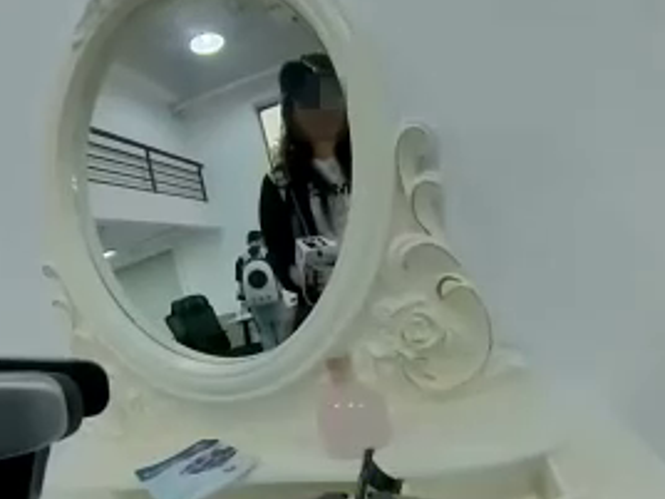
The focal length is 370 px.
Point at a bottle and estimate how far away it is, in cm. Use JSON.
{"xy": [353, 413], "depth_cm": 37.1}
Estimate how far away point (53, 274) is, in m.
0.510
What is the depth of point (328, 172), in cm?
44.4
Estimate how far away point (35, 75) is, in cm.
46.4
